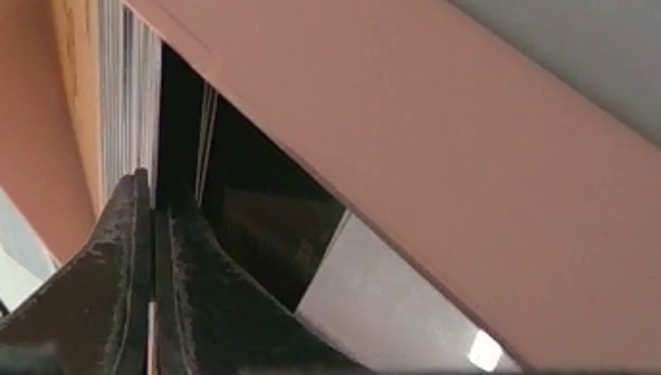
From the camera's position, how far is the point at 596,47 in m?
0.12

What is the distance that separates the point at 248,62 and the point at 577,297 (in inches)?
1.80

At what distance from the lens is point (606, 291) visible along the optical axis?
0.324 ft

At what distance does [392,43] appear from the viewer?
0.11 m

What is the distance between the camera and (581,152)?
0.11 metres

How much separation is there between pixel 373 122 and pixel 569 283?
0.03 m

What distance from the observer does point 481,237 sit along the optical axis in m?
0.10

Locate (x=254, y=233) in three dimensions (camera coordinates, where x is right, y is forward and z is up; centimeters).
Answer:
(-1.6, 16.9, -0.9)

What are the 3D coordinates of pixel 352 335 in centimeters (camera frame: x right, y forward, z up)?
(0.3, 16.5, -2.8)

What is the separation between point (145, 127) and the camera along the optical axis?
168 mm

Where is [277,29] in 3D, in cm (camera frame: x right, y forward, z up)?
(-0.7, 11.0, 2.1)

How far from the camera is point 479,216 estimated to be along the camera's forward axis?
9.9 cm

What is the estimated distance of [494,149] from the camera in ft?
0.35

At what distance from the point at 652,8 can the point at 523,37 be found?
0.02 m

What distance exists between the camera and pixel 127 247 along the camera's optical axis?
0.10 m

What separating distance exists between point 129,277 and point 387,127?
0.117ft
